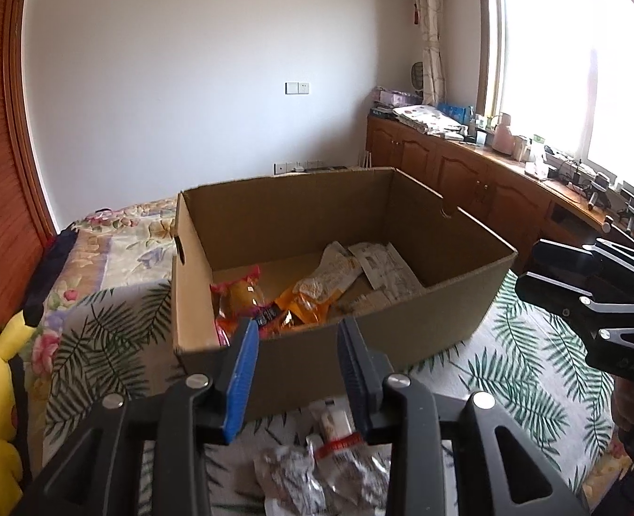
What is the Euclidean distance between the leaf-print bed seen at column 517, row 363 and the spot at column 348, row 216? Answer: 12.1 in
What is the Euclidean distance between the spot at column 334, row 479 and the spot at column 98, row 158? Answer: 82.9 in
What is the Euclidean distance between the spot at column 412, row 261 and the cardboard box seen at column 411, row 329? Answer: 7.9 in
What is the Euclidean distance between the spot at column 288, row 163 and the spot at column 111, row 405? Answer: 84.0 in
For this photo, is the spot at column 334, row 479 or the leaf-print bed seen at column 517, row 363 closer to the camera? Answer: The spot at column 334, row 479
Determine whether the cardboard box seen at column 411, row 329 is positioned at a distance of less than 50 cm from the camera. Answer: Yep
